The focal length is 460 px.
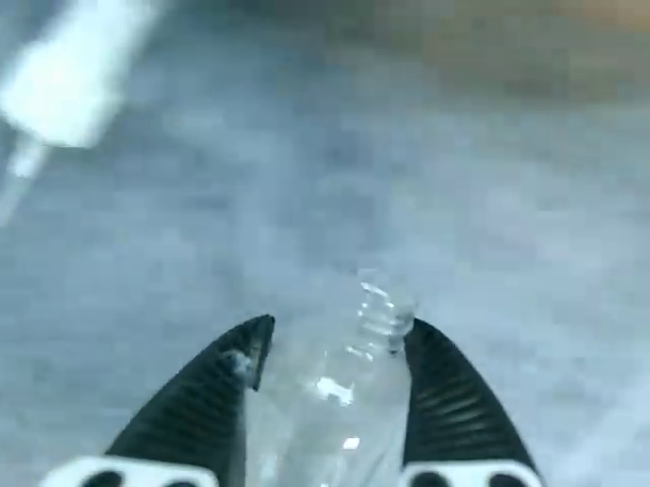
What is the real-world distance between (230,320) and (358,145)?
0.238ft

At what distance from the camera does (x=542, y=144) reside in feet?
0.428

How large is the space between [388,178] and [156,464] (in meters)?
0.093

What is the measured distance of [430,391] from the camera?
3.78 inches

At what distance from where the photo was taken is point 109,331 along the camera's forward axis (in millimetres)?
158

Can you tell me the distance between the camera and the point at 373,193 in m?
0.137

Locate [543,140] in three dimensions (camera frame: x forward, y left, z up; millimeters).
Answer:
(130, -59, 29)

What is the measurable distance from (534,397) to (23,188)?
0.182 metres

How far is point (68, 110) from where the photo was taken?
11.4cm

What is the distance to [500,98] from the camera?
0.413 feet

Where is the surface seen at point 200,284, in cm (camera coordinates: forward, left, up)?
(15.0, 4.5, -1.3)

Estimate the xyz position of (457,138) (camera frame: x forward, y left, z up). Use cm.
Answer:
(13.0, -3.4, 3.0)

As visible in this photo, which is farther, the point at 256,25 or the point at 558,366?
the point at 558,366

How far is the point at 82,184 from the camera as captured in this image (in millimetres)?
139

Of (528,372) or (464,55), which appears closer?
(464,55)

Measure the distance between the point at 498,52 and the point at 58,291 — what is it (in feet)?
0.505

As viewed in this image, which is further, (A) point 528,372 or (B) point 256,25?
(A) point 528,372

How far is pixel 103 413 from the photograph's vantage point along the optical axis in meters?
0.171

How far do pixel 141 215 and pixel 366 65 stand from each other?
8.1cm

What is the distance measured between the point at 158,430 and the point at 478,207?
10.3 cm

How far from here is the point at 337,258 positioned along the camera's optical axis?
0.145 m
